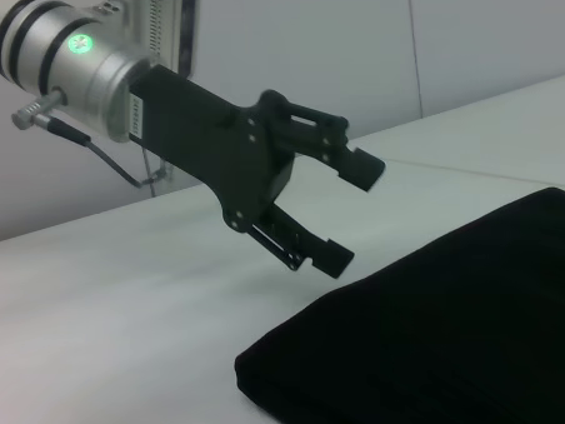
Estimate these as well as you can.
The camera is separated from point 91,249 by 0.685 metres.
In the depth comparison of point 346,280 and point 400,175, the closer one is point 346,280.
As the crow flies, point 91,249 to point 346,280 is 0.280 metres.
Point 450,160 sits 0.761 metres from the camera.
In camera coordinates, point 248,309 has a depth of 0.487 metres.
